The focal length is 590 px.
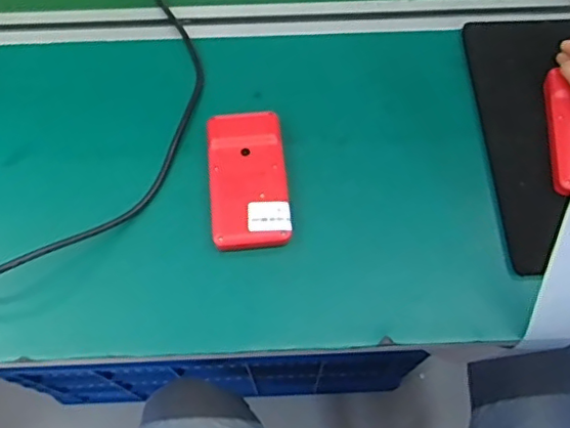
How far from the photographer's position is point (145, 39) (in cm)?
56.2

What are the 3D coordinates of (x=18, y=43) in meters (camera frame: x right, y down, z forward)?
(-0.252, -0.161, 0.563)

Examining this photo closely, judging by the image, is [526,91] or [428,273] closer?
[428,273]

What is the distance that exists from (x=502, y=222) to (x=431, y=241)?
0.201ft

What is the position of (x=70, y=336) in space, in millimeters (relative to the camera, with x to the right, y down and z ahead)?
(-164, 93, 453)

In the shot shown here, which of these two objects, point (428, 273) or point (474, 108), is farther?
point (474, 108)

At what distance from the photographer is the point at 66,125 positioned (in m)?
0.528

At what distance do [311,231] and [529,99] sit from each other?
236 mm

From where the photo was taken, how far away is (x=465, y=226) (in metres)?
0.490

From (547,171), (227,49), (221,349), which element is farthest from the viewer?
(227,49)

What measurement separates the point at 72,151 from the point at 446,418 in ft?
2.856

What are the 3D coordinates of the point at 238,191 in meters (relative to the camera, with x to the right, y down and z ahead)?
(-0.037, -0.018, 0.483)

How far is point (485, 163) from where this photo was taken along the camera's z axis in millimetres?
513

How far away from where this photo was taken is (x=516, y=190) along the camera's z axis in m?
0.495

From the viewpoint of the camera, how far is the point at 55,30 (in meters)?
0.572

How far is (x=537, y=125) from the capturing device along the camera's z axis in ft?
1.704

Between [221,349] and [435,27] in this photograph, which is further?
[435,27]

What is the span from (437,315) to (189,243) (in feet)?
0.673

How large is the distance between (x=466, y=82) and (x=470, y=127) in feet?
0.153

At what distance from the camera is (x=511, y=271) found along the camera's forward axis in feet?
1.555

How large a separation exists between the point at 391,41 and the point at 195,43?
0.612ft

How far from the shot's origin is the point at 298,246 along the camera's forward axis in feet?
1.577

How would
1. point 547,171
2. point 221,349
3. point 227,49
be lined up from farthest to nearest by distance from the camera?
point 227,49 > point 547,171 > point 221,349
